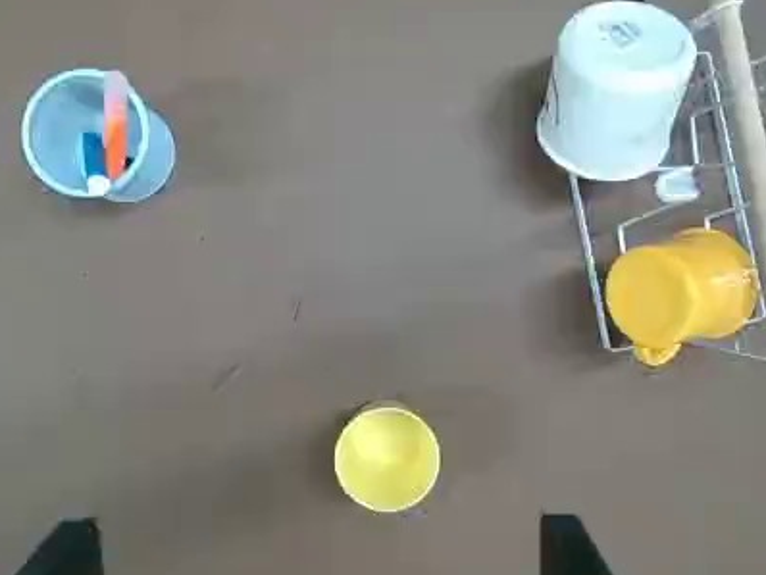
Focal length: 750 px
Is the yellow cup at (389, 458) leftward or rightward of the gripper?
right
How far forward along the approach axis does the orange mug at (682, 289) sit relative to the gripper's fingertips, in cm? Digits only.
30.5
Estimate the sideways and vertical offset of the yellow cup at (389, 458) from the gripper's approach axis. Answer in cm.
right by 2.4 / down by 14.9
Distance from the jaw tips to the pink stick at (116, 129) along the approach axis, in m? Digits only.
0.389
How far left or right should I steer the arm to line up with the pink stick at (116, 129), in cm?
left by 17.3
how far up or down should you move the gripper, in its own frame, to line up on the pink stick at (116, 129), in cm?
up by 10.3
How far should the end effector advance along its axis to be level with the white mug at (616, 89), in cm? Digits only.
31.9
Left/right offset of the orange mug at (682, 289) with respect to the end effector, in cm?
right by 20.1
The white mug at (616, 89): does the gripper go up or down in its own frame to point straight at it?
up
